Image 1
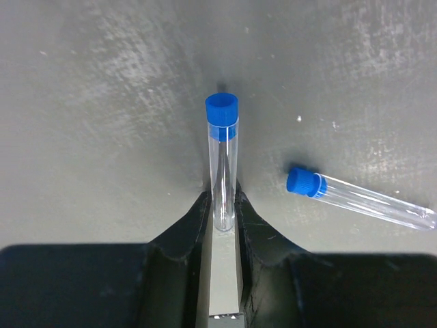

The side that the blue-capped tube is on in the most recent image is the right.
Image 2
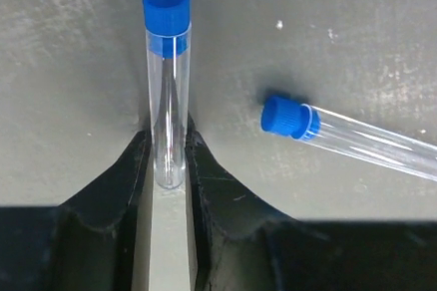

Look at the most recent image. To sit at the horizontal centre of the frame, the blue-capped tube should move left.
